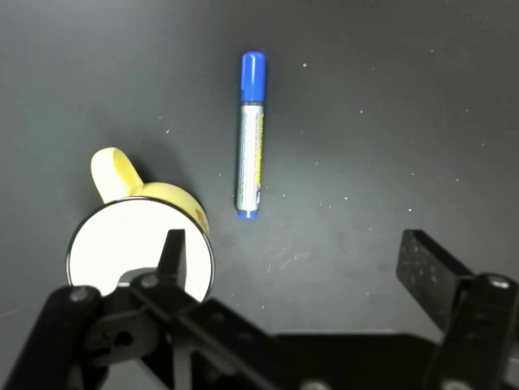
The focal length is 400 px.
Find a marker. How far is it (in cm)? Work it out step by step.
Location: (251, 147)
Endpoints: (246, 218), (254, 51)
Span in pixels = √((254 − 246)² + (218 − 51)²) = 167 px
True span ≈ 12.9 cm
Distance = focal length × true span / span in pixels = 400 × 12.9 / 167 = 30.9 cm
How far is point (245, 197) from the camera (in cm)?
31.8
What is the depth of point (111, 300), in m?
0.114
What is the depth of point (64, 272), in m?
0.346
